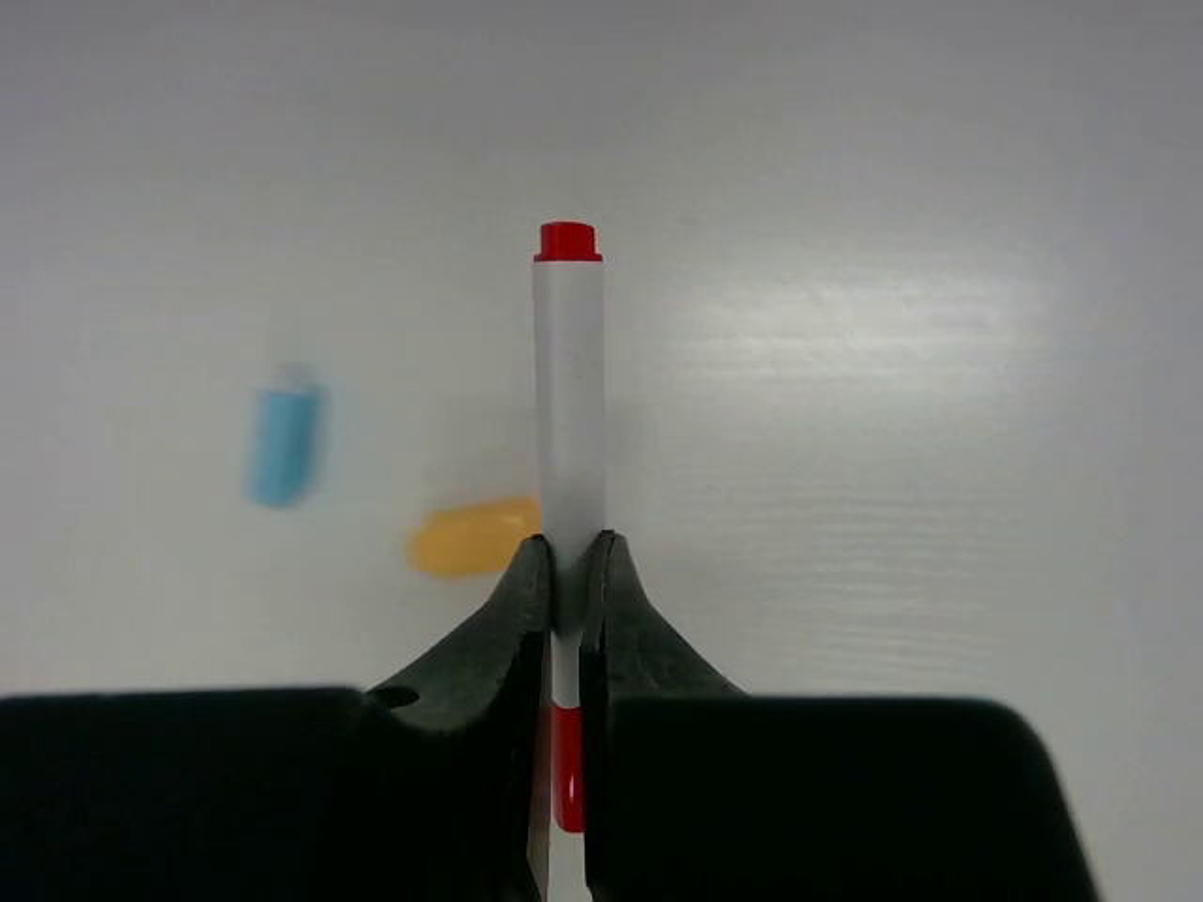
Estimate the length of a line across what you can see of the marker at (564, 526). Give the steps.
Real span ≈ 1.1 cm
Endpoints: (543, 527), (601, 526)
Span in pixels = √((601 - 543)² + (527 - 526)²) = 58 px
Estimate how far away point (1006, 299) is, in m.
0.242
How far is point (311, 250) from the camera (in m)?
0.278
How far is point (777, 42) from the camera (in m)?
0.255
